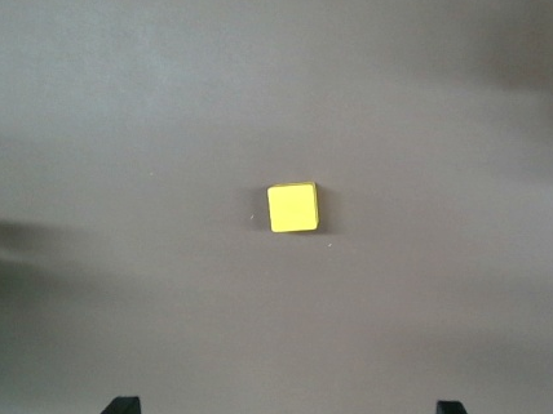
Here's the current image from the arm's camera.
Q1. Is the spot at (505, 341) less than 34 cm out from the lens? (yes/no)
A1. No

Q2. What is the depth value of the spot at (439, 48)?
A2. 55.1 cm

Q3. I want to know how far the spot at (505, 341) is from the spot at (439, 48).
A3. 35.7 cm

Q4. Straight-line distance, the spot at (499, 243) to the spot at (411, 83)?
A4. 21.3 cm

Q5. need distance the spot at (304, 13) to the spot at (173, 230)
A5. 29.5 cm

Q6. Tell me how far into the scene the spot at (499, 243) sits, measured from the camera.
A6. 56.6 cm

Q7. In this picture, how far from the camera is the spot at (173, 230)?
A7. 62.0 cm

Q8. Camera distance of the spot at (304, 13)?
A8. 56.7 cm

